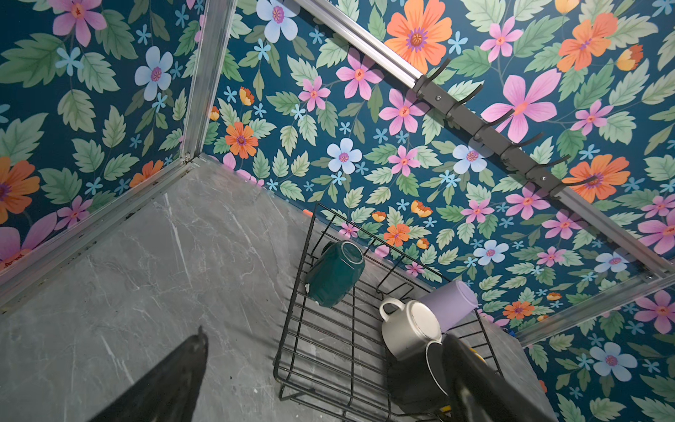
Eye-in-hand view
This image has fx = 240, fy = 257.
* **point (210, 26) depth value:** 18.2 inches
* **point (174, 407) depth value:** 2.9 inches
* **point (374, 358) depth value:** 18.6 inches
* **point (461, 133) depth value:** 21.8 inches
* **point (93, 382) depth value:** 9.9 inches
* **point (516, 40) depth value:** 18.0 inches
